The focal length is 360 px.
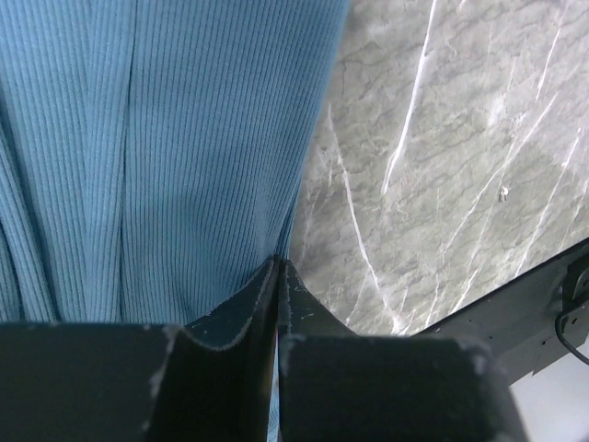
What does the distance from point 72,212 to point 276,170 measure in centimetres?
7.1

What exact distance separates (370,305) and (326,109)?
10.6cm

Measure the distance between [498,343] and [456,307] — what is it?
0.238 feet

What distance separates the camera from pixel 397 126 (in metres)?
0.149

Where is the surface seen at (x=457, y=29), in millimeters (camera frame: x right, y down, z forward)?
(66, -77, 142)

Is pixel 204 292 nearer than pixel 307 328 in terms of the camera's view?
No

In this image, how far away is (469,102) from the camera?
16.0cm

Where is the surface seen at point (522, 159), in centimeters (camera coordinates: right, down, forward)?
(12.3, -3.4, 19.1)

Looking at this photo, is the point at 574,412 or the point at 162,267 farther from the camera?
the point at 574,412

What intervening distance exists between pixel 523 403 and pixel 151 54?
40.5 centimetres

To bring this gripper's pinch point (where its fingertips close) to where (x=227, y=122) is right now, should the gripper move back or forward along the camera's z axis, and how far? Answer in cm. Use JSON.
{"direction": "back", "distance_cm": 2.8}

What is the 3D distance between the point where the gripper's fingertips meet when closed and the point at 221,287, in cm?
2.5

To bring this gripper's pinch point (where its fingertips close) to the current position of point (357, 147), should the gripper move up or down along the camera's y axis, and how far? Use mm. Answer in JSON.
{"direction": "up", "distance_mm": 48}

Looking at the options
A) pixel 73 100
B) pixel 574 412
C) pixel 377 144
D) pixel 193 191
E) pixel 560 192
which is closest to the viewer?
pixel 73 100

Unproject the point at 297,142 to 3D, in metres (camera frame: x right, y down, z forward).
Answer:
(0.002, -0.030, 0.134)

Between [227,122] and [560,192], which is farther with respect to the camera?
[560,192]

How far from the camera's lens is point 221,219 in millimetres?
134

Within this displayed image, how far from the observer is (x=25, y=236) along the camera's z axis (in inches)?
4.44

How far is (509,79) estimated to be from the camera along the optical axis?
164 mm

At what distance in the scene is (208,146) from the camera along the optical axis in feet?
0.402

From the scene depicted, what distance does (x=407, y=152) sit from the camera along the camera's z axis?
0.157m

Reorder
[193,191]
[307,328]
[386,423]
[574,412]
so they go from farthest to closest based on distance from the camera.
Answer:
1. [574,412]
2. [193,191]
3. [307,328]
4. [386,423]

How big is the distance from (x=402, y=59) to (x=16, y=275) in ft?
0.518

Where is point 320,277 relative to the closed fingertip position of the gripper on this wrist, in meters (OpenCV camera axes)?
(0.019, 0.007, 0.018)

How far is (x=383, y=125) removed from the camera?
146 millimetres

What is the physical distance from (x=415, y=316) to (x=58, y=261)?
181mm

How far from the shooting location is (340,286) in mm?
175
